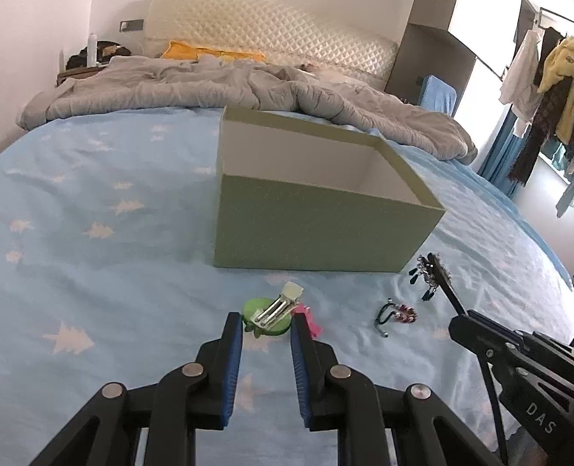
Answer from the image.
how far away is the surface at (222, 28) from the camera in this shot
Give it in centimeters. About 124.7 cm
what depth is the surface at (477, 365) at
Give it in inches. About 8.9 in
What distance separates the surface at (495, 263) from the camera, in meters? About 0.425 m
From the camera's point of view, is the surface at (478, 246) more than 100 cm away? No
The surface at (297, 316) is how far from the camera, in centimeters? About 11.3 cm
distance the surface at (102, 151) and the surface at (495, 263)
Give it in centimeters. About 77.9 cm
